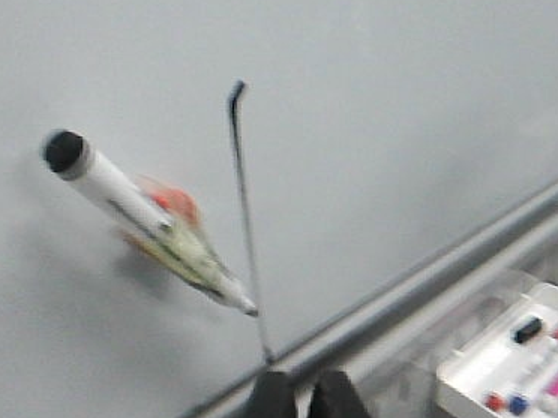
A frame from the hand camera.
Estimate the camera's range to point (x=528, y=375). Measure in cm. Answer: 62.2 centimetres.
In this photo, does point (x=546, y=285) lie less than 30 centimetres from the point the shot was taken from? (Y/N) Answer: N.
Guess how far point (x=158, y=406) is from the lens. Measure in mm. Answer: 347 millimetres.
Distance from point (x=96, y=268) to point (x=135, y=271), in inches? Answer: 0.8 inches.
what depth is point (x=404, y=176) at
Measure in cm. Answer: 43.8 centimetres.
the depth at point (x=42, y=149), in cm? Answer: 25.6 centimetres.
